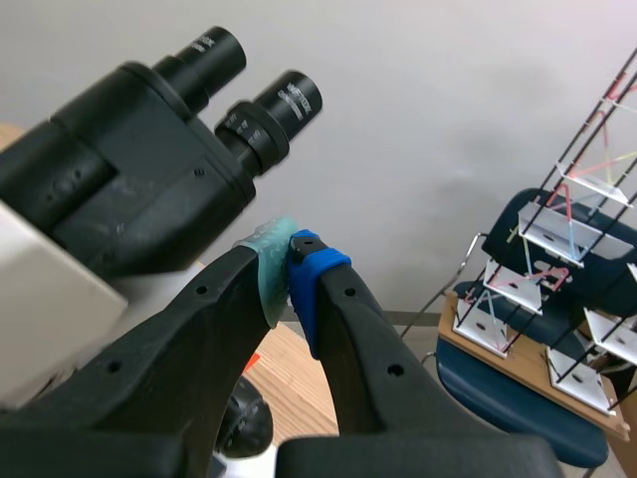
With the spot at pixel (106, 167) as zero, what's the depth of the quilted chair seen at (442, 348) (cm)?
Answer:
I don't see any quilted chair in this image.
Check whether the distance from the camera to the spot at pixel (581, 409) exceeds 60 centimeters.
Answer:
Yes
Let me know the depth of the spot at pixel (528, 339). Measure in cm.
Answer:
Looking through the camera, the spot at pixel (528, 339) is about 113.7 centimeters away.
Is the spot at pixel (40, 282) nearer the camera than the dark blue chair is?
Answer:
Yes
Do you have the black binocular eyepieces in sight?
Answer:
Yes
